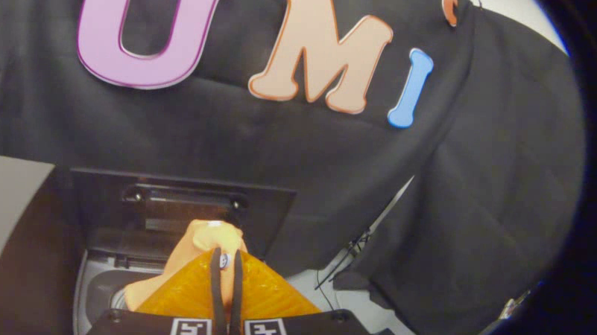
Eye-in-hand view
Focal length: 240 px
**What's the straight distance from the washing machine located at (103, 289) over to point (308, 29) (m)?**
0.699 metres

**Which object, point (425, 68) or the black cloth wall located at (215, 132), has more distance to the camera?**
Point (425, 68)

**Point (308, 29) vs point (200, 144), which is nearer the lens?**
Point (308, 29)

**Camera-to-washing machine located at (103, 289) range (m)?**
0.289 metres

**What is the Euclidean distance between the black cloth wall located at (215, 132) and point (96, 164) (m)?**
0.306 metres

